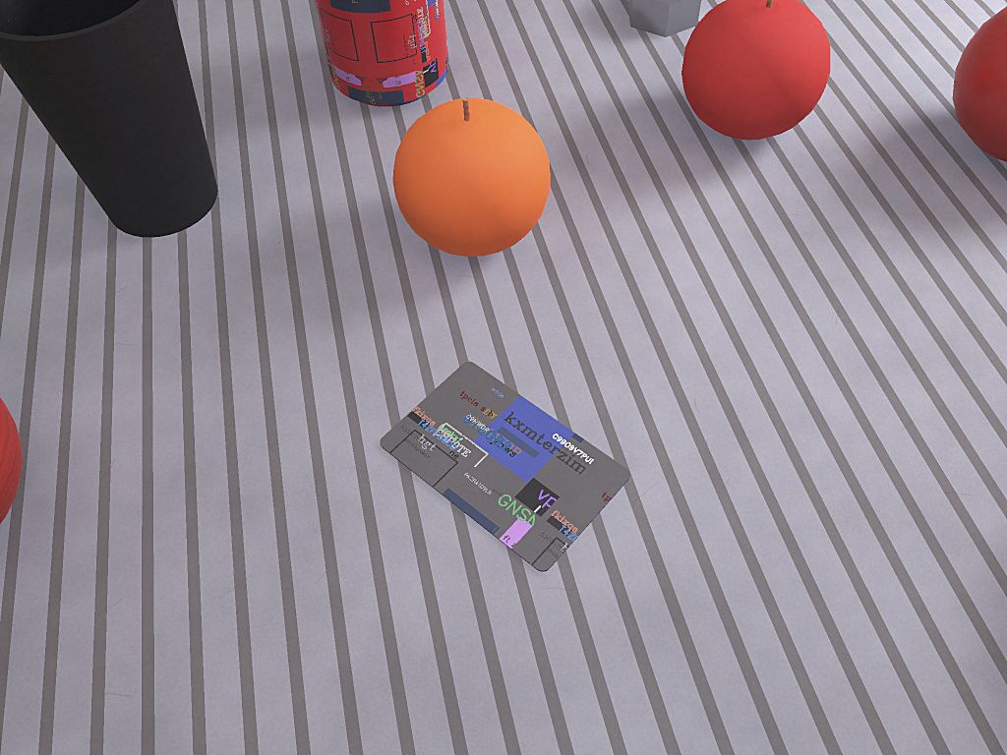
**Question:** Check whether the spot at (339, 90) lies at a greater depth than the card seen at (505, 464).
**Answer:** Yes

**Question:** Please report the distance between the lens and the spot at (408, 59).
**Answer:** ~45.3cm

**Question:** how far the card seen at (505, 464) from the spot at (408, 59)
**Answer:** ~22.8cm

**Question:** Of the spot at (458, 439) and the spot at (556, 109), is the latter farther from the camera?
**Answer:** Yes

